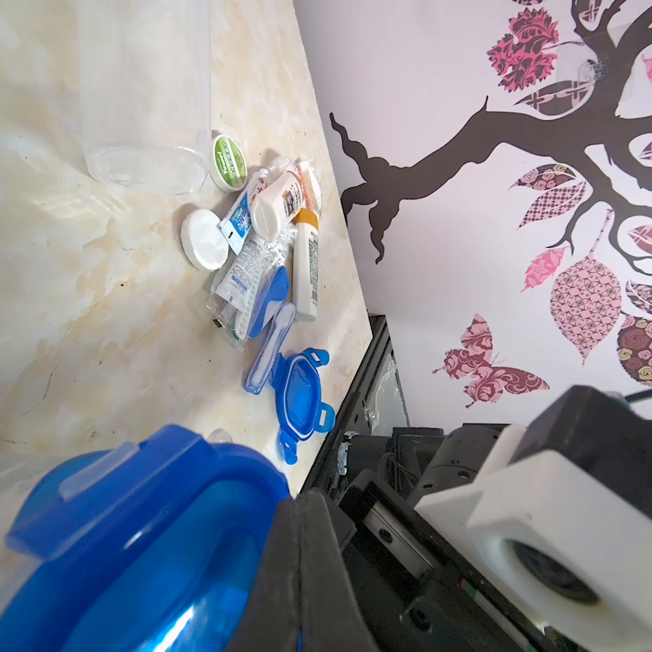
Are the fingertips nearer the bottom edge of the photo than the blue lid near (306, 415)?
Yes.
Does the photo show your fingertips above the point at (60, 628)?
Yes.
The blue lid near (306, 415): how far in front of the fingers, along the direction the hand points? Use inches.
10.2 inches.
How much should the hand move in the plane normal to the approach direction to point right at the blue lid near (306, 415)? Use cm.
Right: 1.4 centimeters, down: 19.7 centimeters.
